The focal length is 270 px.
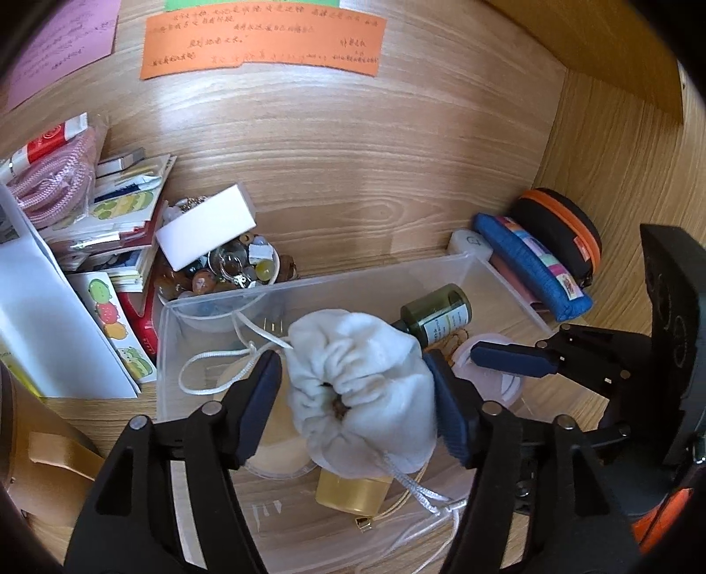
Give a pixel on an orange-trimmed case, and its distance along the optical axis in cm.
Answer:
(561, 230), 27.4 cm

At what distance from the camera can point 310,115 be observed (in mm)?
204

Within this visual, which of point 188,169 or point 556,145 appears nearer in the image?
point 188,169

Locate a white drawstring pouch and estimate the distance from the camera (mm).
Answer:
(362,389), 84 mm

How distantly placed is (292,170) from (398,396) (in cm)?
21.9

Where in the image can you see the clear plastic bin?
(309, 285)

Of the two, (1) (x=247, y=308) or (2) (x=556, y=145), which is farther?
(2) (x=556, y=145)

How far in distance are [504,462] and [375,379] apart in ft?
0.165

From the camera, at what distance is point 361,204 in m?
0.286

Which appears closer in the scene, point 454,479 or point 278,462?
point 278,462

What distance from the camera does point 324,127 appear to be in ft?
0.709

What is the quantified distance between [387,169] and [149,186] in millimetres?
227

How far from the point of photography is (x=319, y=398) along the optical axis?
0.092 m

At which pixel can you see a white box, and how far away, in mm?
(208,232), 166 mm

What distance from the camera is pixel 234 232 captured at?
6.83 inches

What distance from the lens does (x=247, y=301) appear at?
0.170 metres

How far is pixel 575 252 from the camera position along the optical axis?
0.262 meters

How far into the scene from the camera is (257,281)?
0.198 meters

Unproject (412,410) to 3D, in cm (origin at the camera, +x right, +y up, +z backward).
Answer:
(2.1, -4.4, -8.7)

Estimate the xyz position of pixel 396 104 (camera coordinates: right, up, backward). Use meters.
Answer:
(0.043, 0.178, -0.221)

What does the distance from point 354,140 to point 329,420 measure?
0.239m
